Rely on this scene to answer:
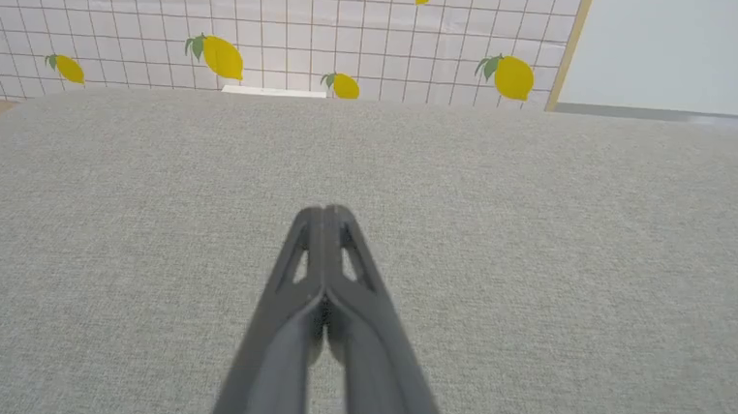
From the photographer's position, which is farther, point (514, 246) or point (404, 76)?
point (404, 76)

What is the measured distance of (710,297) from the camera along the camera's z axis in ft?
0.98

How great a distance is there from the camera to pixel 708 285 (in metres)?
0.31

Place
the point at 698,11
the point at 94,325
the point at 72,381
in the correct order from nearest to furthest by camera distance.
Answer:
1. the point at 72,381
2. the point at 94,325
3. the point at 698,11

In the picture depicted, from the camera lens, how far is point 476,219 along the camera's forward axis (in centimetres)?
33.4

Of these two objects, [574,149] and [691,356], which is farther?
[574,149]

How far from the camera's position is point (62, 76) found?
0.95 metres

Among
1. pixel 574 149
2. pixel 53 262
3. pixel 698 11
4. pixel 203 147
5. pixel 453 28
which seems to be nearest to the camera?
pixel 53 262

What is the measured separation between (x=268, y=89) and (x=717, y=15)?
38.47 inches

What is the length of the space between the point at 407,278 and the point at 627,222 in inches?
6.65

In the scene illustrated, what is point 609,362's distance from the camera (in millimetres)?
257

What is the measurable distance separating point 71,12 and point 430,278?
3.174 ft

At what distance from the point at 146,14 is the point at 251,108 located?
0.62 metres

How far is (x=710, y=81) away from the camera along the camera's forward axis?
1.19 m

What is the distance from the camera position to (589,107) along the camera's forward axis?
1225 millimetres

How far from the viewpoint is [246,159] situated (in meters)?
0.37

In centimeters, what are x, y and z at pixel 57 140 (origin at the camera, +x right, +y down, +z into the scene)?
(-27.1, -5.8, 38.0)

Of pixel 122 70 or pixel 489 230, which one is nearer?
pixel 489 230

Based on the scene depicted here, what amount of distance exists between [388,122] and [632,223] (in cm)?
20.7

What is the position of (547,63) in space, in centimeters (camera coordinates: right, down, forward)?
(34.9, -28.7, 98.2)

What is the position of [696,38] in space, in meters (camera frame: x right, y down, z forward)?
(0.719, -0.374, 1.115)

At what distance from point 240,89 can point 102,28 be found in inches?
12.08

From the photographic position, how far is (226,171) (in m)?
0.35
